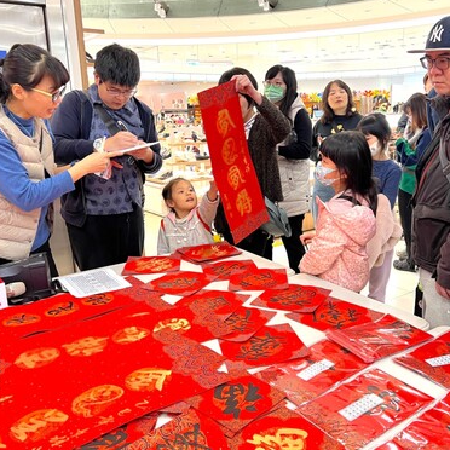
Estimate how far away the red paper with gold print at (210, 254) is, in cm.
217.0
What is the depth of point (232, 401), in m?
1.073
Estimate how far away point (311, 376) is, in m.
1.196
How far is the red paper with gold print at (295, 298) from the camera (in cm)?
165.0
